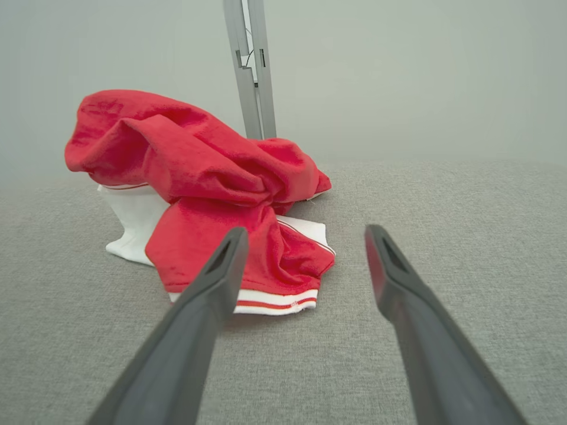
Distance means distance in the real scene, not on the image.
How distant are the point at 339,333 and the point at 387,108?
59.0 cm

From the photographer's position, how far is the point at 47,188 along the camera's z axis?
44.7 centimetres

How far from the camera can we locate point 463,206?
1.026 ft

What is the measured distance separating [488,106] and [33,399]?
0.84 meters

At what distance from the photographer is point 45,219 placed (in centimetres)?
35.9

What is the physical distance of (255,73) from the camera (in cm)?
65.2

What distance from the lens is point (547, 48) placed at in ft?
1.80

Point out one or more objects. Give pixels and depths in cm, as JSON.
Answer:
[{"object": "garment", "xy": [212, 188], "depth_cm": 20.5}]

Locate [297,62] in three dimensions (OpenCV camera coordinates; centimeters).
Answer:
(3.2, -32.5, 62.6)

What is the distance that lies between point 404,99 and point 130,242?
617 millimetres

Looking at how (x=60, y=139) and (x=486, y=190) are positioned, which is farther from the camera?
(x=60, y=139)

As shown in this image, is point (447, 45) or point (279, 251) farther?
point (447, 45)

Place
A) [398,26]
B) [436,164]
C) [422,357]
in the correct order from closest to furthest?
[422,357]
[436,164]
[398,26]

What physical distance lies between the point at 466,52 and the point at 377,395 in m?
0.68

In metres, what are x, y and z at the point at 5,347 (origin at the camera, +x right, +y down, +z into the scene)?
(-0.211, 0.102, 0.218)

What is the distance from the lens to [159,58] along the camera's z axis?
65.5cm

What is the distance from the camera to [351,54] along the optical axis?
0.60m

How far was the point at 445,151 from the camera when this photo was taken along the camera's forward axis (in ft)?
2.27
